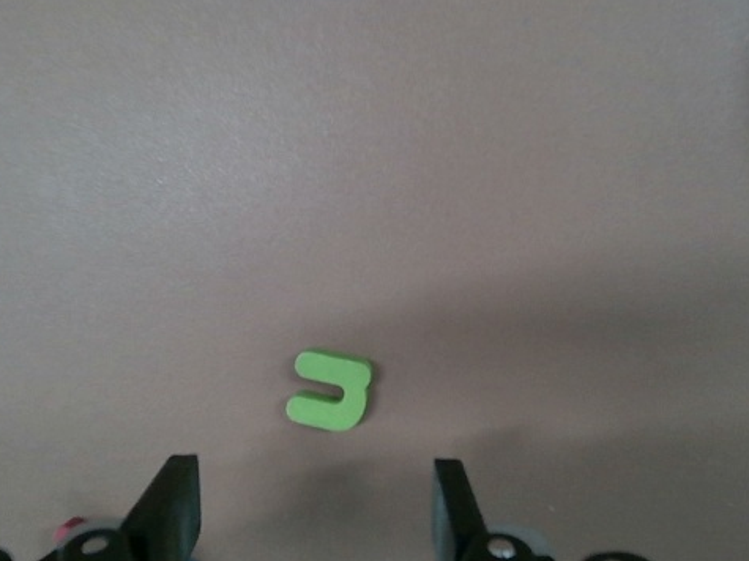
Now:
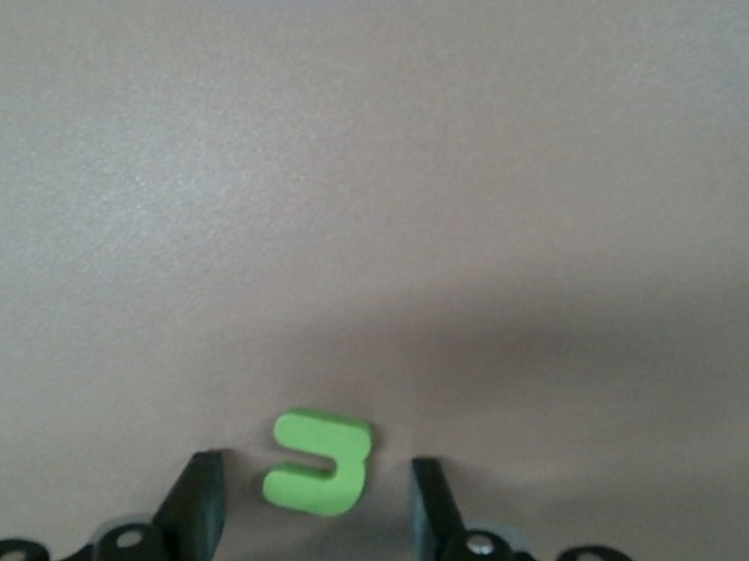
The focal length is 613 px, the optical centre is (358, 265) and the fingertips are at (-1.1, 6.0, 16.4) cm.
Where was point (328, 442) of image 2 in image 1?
[337, 374]
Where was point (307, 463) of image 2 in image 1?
[320, 391]
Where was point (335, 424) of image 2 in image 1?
[343, 360]
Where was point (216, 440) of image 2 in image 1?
[247, 374]
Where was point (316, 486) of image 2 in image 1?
[327, 408]
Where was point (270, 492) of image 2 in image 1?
[291, 413]
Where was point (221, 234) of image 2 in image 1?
[252, 210]
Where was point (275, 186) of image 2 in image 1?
[295, 172]
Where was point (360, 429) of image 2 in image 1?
[363, 364]
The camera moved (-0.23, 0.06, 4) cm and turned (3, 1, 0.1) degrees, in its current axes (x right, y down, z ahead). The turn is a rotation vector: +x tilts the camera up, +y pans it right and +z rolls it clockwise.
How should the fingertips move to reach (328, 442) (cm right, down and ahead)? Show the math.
In image 1: (337, 374)
Lens distortion: small
Corrected for the turn = (337, 374) rotated by (-3, -1, -0.1) degrees = (326, 408)
Parallax in y = 408 − 442 = -34 px
Pixels from centre = 408 − 265 = 143 px
Depth = (focal length × move down − pixels from centre × move ahead) ÷ parallax = (613 × 0.06 − 143 × 4) ÷ (-34) = (36.78 − 572) ÷ (-34) = -535.22 ÷ (-34) = 15.7 cm
Right of the camera = (x − centre x) × depth ÷ focal length = (328 − 358) × 15.7 ÷ 613 = -0.8 cm
Down from the camera = (y − centre y) × depth ÷ focal length = (442 − 265) × 15.7 ÷ 613 = 4.5 cm
Offset = (right, down, depth) − fingertips = (-0.8, 4.5, 15.7) − (-1.1, 6.0, 16.4) = (0.3, -1.5, -0.7) cm
Between the fingers? maybe
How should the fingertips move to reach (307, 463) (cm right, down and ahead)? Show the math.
In image 1: (320, 391)
Lens distortion: small
Corrected for the turn = (320, 391) rotated by (-3, -1, -0.1) degrees = (309, 425)
Parallax in y = 425 − 463 = -38 px
Pixels from centre = 425 − 265 = 160 px
Depth = (focal length × move down − pixels from centre × move ahead) ÷ parallax = (613 × 0.06 − 160 × 4) ÷ (-38) = (36.78 − 640) ÷ (-38) = -603.22 ÷ (-38) = 15.9 cm
Right of the camera = (x − centre x) × depth ÷ focal length = (307 − 358) × 15.9 ÷ 613 = -1.3 cm
Down from the camera = (y − centre y) × depth ÷ focal length = (463 − 265) × 15.9 ÷ 613 = 5.1 cm
Offset = (right, down, depth) − fingertips = (-1.3, 5.1, 15.9) − (-1.1, 6.0, 16.4) = (-0.2, -0.9, -0.5) cm
Between the fingers? yes
